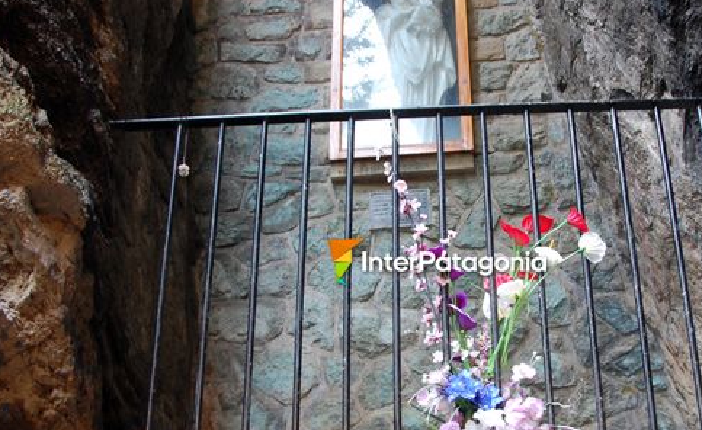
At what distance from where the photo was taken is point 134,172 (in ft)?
10.1

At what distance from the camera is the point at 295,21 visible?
4.33 metres

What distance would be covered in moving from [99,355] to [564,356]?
177 centimetres

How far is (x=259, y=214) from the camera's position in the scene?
2.49 m

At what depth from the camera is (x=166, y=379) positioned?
3327 millimetres

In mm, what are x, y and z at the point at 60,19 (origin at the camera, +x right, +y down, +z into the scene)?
(-768, -517, 2611)

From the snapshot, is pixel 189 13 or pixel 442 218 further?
pixel 189 13

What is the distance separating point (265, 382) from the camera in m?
3.60

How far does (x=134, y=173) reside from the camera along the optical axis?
3.09m

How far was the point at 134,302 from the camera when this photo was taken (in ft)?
9.47

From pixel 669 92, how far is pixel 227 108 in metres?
1.99

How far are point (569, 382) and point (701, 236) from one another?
846mm

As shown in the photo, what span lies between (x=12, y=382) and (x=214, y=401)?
1564 mm

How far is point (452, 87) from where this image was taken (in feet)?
13.3

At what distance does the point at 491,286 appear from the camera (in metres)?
2.27

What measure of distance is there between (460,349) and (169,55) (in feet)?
7.12

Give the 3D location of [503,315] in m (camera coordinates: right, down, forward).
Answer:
(0.40, 0.27, 2.44)

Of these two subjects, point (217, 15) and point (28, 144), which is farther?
point (217, 15)

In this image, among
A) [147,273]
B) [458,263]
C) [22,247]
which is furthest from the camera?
[147,273]

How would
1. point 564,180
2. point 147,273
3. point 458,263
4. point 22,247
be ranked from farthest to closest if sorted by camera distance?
point 564,180 > point 147,273 > point 458,263 > point 22,247

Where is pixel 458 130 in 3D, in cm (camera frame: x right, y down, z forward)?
(45, -36, 396)

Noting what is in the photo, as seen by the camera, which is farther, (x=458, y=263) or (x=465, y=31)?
(x=465, y=31)

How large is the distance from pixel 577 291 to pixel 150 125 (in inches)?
69.8
